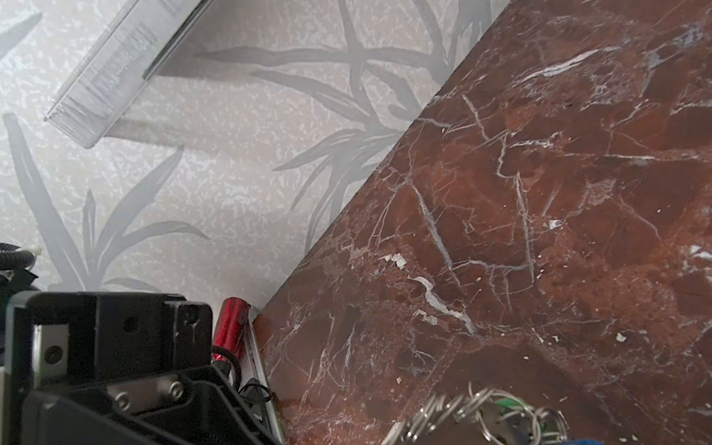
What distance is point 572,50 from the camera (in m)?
0.533

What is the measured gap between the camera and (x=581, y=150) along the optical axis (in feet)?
1.386

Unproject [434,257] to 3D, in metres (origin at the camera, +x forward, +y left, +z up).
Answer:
(0.475, -0.086, -0.040)

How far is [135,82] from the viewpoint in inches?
22.82

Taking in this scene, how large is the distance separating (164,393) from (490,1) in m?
0.835

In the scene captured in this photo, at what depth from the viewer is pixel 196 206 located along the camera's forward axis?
0.712 metres

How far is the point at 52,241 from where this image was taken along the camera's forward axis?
0.647 metres

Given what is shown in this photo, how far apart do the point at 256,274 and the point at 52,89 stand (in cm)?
40.2

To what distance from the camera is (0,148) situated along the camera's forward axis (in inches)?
23.53

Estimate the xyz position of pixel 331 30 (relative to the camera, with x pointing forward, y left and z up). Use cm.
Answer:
(72.2, 4.3, 28.2)

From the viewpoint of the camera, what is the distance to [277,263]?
0.789 metres

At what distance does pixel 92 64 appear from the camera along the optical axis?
53.1 cm

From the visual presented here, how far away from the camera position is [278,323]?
0.641 meters

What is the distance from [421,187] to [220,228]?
364 mm

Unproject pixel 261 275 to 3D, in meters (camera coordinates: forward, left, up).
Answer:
(0.782, 0.182, -0.097)

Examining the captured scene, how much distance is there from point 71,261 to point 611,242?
0.741m

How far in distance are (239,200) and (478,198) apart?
0.423 m

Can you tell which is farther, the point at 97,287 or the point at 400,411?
the point at 97,287

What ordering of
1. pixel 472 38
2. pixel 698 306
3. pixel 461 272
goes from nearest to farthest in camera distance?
pixel 698 306 < pixel 461 272 < pixel 472 38

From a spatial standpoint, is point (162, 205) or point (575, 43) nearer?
point (575, 43)

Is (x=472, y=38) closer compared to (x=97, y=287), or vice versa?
(x=97, y=287)

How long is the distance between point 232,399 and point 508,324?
268mm

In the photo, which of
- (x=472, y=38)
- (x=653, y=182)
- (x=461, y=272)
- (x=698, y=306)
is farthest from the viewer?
(x=472, y=38)
